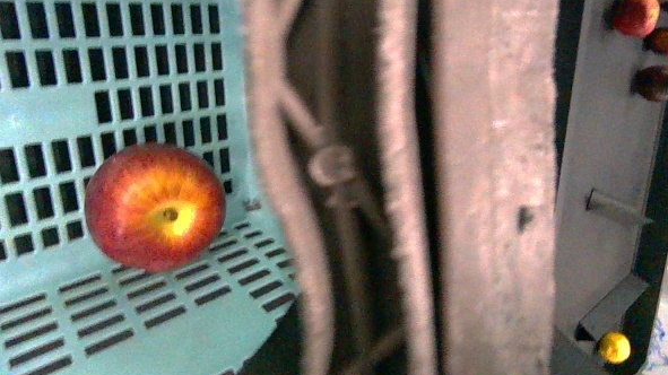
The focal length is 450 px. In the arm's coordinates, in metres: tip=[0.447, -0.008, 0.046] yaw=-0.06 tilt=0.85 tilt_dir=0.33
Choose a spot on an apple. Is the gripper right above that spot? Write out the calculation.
Apple: at (154, 197)
Where the gripper would land: (64, 104)
Gap right in the image ≈ 0.027 m
Gap up in the image ≈ -0.051 m
Image right, in the arm's axes = (cos(yaw), sin(yaw)) = (cos(-0.06), sin(-0.06)) = (0.998, -0.060)
Image up, in the arm's axes = (-sin(yaw), cos(yaw)) = (0.060, 0.998)
Move = gap right · image right + gap up · image up = 0.027 · (0.998, -0.060) + (-0.051) · (0.060, 0.998) = (0.024, -0.053) m
Target = tip + move = (0.447, -0.008) + (0.024, -0.053) = (0.471, -0.061) m
Distance to move = √(0.024² + (-0.053)²) = 0.058 m
Lined up (within 0.02 m)? 0.058 ≥ 0.02, so no
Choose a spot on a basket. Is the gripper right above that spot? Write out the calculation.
Basket: at (121, 53)
Where the gripper would land: (64, 104)
Gap right in the image ≈ 0.034 m
Gap up in the image ≈ 0.029 m
Image right, in the arm's axes = (cos(yaw), sin(yaw)) = (cos(-0.06), sin(-0.06)) = (0.998, -0.060)
Image up, in the arm's axes = (-sin(yaw), cos(yaw)) = (0.060, 0.998)
Move = gap right · image right + gap up · image up = 0.034 · (0.998, -0.060) + 0.029 · (0.060, 0.998) = (0.036, 0.027) m
Target = tip + move = (0.447, -0.008) + (0.036, 0.027) = (0.483, 0.019) m
Distance to move = √(0.036² + 0.027²) = 0.045 m
Lined up (within 0.02 m)? 0.045 ≥ 0.02, so no
